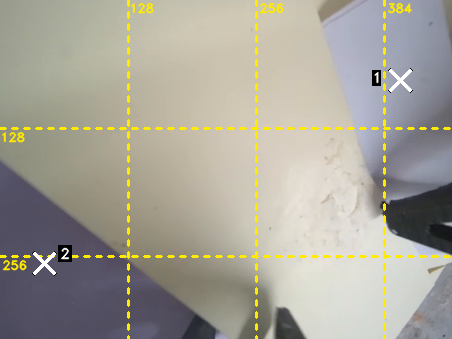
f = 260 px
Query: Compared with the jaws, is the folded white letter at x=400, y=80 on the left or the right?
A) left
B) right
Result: B) right
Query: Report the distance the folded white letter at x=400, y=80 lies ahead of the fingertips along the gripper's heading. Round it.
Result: 0.04 m
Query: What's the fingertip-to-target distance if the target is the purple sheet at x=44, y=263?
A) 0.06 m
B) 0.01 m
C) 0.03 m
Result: A) 0.06 m
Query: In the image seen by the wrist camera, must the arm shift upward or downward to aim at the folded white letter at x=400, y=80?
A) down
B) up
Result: B) up
